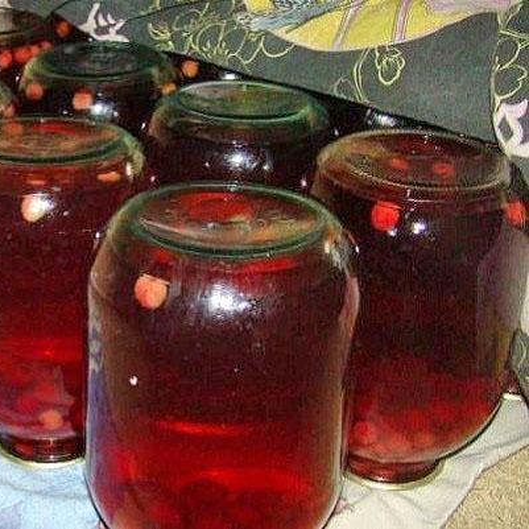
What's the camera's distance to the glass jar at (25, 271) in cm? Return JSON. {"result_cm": 124}
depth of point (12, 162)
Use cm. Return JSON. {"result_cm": 124}
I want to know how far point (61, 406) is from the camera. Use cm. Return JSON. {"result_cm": 129}
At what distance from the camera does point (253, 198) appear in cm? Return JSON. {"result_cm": 118}
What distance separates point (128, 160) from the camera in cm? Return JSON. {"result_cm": 127}
